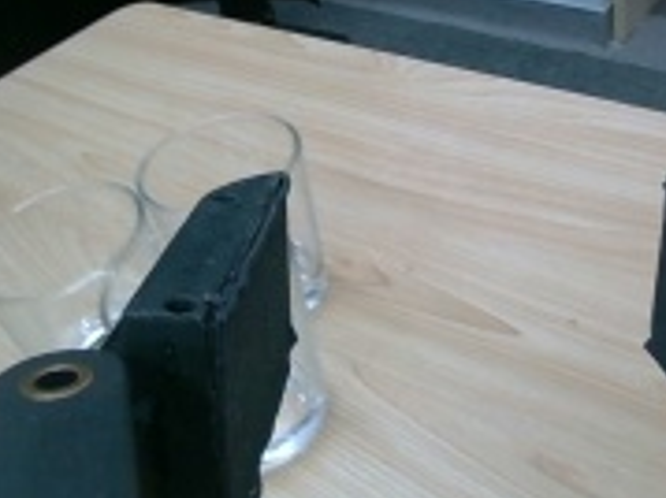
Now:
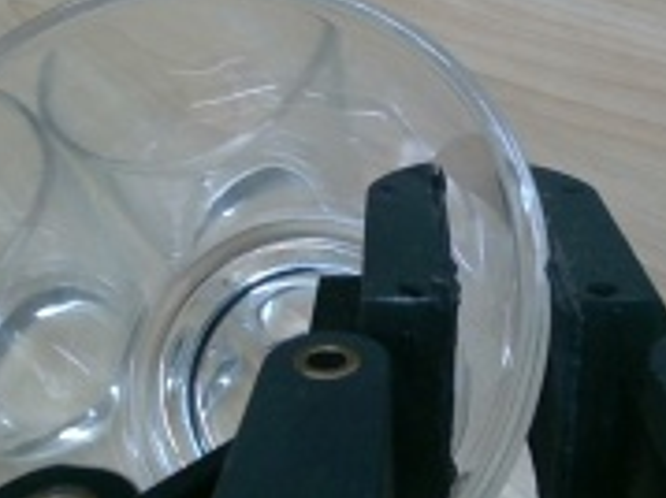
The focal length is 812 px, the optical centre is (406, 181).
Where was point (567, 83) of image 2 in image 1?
[457, 192]
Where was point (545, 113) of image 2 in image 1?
[442, 210]
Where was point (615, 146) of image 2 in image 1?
[485, 227]
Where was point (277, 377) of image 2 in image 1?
on the gripper
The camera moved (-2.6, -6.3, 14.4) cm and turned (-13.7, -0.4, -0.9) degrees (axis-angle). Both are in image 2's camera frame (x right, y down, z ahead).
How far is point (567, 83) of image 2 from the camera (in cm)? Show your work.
In image 1: (457, 192)
Lens distortion: small
Corrected for the turn = (457, 192) rotated by (13.7, 0.4, 0.9) degrees = (465, -4)
Disparity in x = 465 - 567 = -102 px
Pixels from centre = 465 - 406 = 59 px
Depth = (focal length * move right - pixels from centre * move ahead) / disparity = (812 * (-2.6) - 59 * 14.4) / (-102) = (-2111.2 - 849.6) / (-102) = -2960.8 / (-102) = 29.0 cm
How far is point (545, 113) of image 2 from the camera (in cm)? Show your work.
In image 1: (442, 210)
Lens distortion: small
Corrected for the turn = (442, 210) rotated by (13.7, 0.4, 0.9) degrees = (450, 14)
Disparity in y = 14 - 113 = -99 px
Pixels from centre = 14 - 181 = -167 px
Depth = (focal length * move down - pixels from centre * move ahead) / disparity = (812 * (-6.3) - (-167) * 14.4) / (-99) = (-5115.6 - (-2404.8)) / (-99) = -2710.8 / (-99) = 27.4 cm
